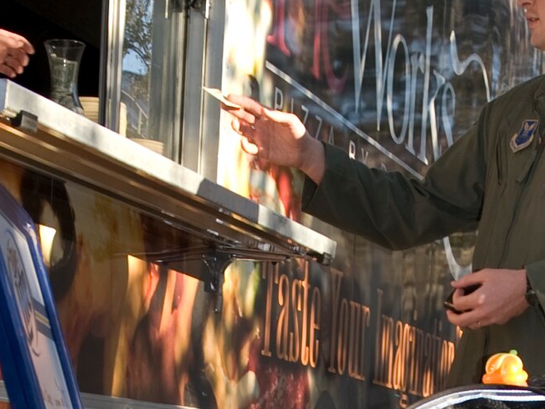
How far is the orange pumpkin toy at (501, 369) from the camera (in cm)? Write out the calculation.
Opposite edges: (482, 375), (528, 375)
Physical size ≈ 10.6 cm
Size in pixels = 528 − 482 = 46 px
Focal length ≈ 1650 px
Distance from the camera = focal length × physical size / size in pixels = 1650 × 10.6 / 46 = 380.2 cm
